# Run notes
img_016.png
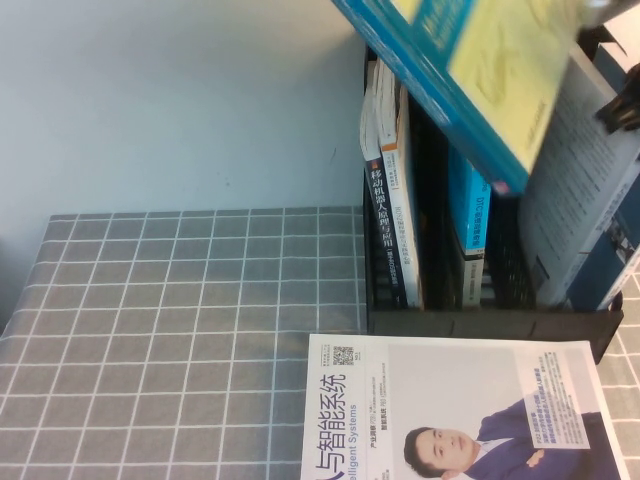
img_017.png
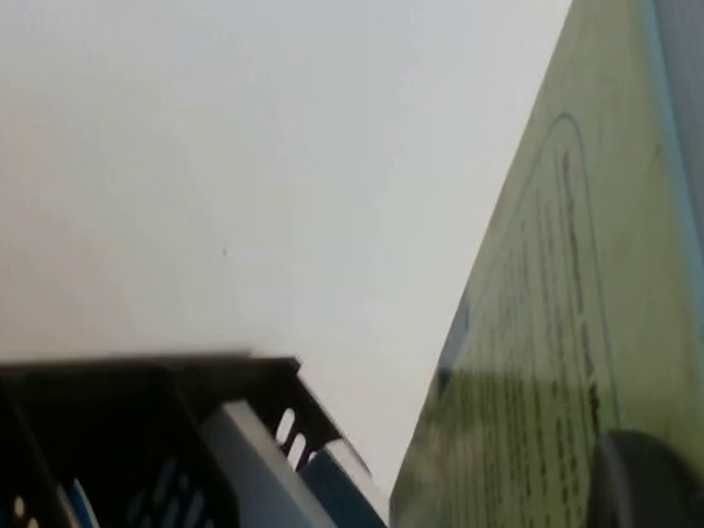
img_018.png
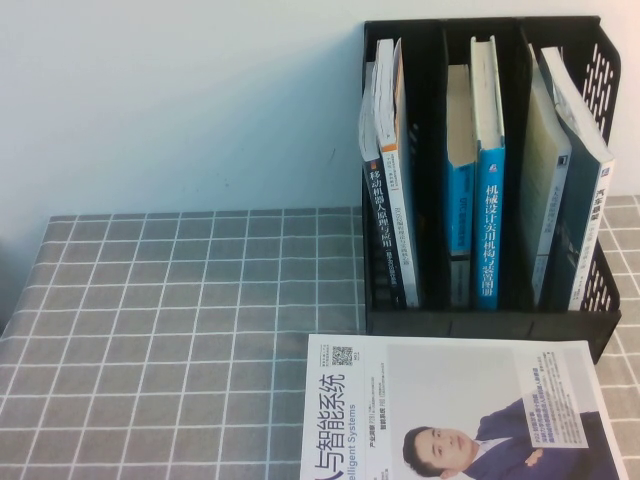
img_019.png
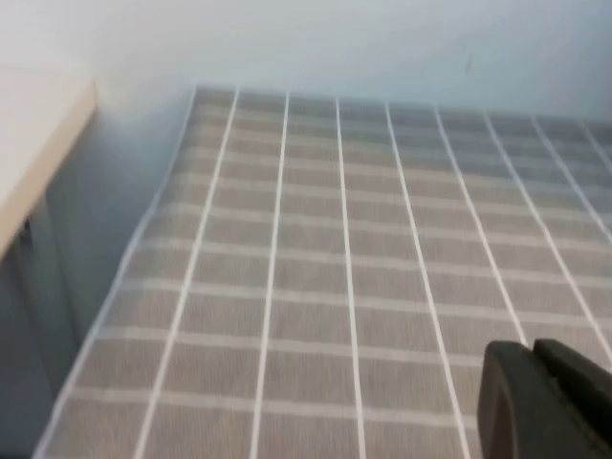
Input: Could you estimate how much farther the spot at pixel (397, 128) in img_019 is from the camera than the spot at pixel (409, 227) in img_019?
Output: About 0.136 metres further away.
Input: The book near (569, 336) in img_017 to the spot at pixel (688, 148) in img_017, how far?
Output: They're about 0.044 metres apart.
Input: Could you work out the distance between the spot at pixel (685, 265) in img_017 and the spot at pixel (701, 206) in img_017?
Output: The distance is about 0.008 metres.
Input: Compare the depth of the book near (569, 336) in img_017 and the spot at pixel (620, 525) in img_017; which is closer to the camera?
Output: The spot at pixel (620, 525) in img_017 is nearer.
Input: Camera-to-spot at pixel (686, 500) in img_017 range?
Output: The depth is 0.091 metres.
